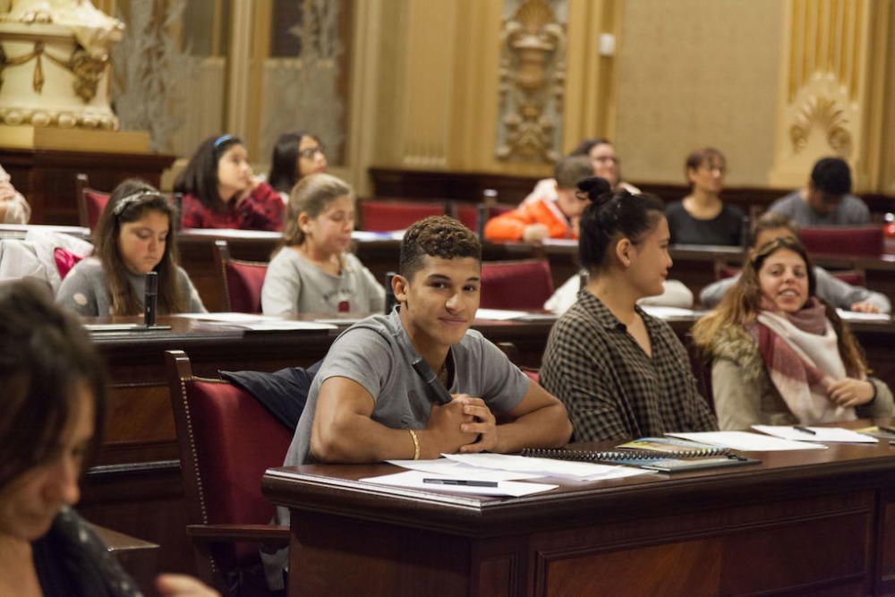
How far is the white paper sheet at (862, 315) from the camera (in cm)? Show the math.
Edge pixels: (837, 313), (890, 318)
Physical size across the line of sight ≈ 18.6 cm
Size in the image = √((890 − 837)² + (318 − 313)²) = 53 px
Focal length ≈ 2130 px
Depth = focal length × physical size ÷ size in the image = 2130 × 18.6 ÷ 53 = 747.5 cm
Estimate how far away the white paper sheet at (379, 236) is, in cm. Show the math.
Edge pixels: (352, 237), (404, 235)
Physical size across the line of sight ≈ 22.6 cm
Size in the image = √((404 − 352)² + (237 − 235)²) = 52 px
Depth = focal length × physical size ÷ size in the image = 2130 × 22.6 ÷ 52 = 925.7 cm
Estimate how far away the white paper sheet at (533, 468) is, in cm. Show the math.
Edge pixels: (443, 455), (638, 475)
Physical size across the line of sight ≈ 33.9 cm
Size in the image = √((638 − 443)² + (475 − 455)²) = 196 px
Depth = focal length × physical size ÷ size in the image = 2130 × 33.9 ÷ 196 = 368.4 cm
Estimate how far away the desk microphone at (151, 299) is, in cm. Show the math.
Edge pixels: (151, 271), (150, 327)
Physical size across the line of sight ≈ 14.2 cm
Size in the image = √((151 − 150)² + (327 − 271)²) = 56 px
Depth = focal length × physical size ÷ size in the image = 2130 × 14.2 ÷ 56 = 540.1 cm
